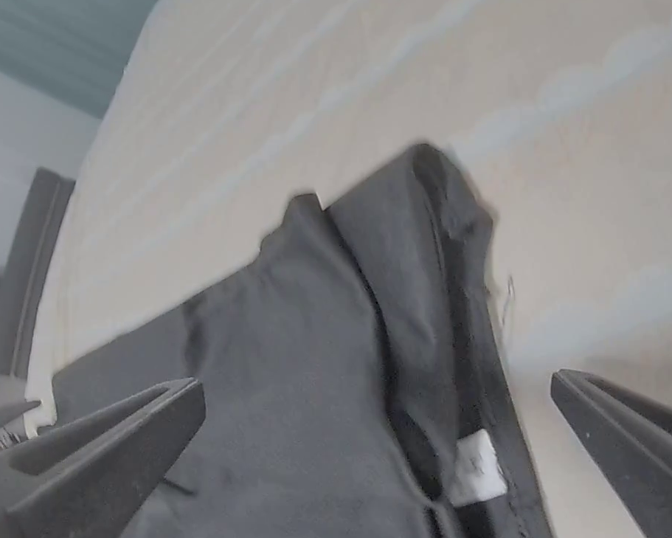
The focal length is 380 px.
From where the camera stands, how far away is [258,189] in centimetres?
23.9

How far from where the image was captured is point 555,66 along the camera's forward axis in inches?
4.67

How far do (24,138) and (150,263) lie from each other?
2.530m

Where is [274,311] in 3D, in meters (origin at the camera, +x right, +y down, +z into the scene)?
(-0.029, 0.021, 0.184)

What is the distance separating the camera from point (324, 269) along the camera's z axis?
0.519 feet

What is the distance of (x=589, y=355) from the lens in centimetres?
10.1

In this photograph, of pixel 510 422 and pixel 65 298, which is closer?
pixel 510 422

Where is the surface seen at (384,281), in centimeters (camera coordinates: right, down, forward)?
(1.8, 0.5, 14.4)

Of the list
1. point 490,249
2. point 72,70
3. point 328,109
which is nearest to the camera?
point 490,249

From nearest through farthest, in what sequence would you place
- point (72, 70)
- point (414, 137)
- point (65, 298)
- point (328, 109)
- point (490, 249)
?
point (490, 249), point (414, 137), point (328, 109), point (65, 298), point (72, 70)

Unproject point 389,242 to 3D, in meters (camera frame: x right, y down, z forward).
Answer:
(0.020, -0.010, 0.141)

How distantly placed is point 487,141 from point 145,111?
59.6 cm

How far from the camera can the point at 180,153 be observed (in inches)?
14.38

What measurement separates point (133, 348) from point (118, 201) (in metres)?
0.287

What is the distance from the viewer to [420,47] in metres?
0.168

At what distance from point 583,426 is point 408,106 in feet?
0.483

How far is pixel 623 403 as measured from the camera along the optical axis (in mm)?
66

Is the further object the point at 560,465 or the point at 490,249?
the point at 490,249

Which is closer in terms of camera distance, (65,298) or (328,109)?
(328,109)

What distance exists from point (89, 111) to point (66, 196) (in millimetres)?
624

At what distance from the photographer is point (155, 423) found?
0.080 metres

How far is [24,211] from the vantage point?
1.858m

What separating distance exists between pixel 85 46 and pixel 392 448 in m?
2.386
